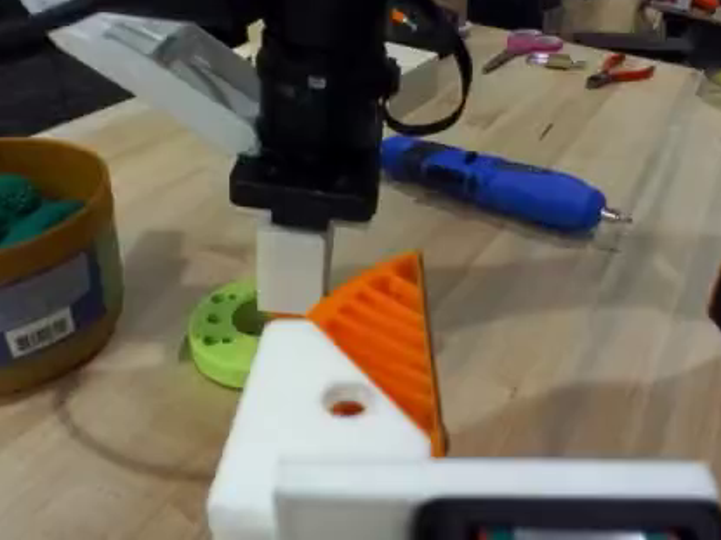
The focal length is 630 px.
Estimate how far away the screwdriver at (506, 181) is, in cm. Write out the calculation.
Actual span ~ 4.3 cm
Opposite edges: (499, 212), (511, 161)
Apparent span = sqrt((511 - 499)**2 + (212 - 161)**2) = 52 px
Depth = focal length * actual span / apparent span = 630 * 4.3 / 52 = 52.1 cm
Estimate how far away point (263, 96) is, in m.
0.28
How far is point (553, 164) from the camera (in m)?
0.63
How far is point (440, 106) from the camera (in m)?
0.73
